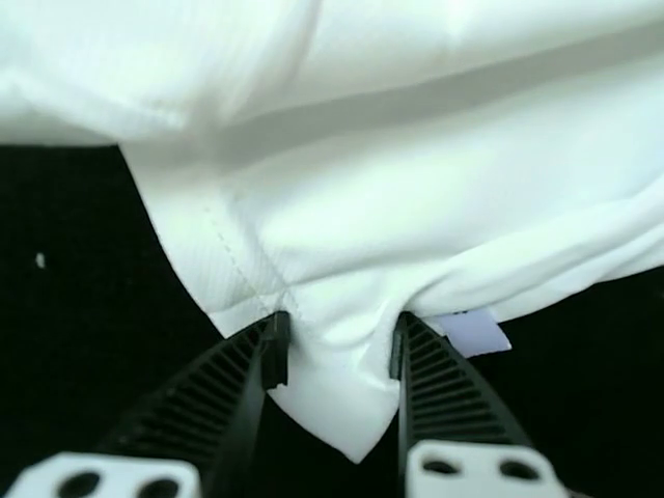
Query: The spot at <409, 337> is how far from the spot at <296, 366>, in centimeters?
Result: 3.7
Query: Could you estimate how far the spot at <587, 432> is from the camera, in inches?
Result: 5.9
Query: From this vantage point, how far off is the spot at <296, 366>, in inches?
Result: 5.3
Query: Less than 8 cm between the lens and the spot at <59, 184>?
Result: no
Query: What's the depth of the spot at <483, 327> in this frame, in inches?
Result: 5.2
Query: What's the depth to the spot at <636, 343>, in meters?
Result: 0.136
